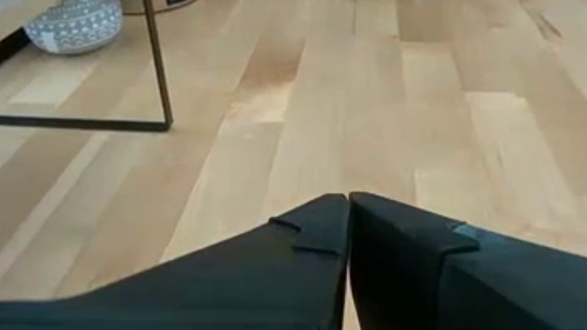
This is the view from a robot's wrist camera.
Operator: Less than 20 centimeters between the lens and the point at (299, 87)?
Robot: no
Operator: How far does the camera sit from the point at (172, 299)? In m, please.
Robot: 0.052
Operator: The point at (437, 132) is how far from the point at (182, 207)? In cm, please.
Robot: 21.1
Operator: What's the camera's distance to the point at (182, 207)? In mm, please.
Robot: 372
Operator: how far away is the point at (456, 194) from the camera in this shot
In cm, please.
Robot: 37.6
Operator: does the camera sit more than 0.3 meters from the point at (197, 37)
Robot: yes
